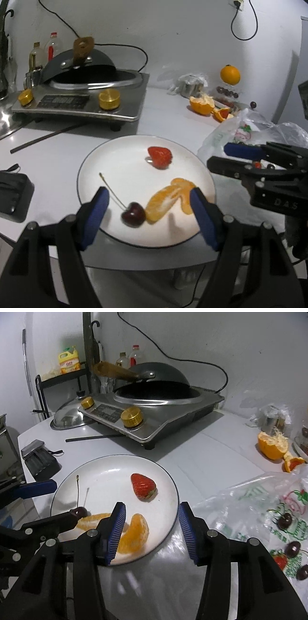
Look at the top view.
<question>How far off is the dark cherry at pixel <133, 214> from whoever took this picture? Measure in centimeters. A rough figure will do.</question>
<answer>14 centimeters</answer>
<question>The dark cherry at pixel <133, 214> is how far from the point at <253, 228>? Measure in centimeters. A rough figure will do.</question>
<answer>12 centimeters</answer>
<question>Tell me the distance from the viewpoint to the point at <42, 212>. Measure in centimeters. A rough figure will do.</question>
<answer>14 centimeters</answer>
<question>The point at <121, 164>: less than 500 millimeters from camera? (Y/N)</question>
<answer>Y</answer>
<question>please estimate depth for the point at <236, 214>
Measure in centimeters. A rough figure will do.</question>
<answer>19 centimeters</answer>
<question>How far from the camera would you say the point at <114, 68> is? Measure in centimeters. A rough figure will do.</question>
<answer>45 centimeters</answer>
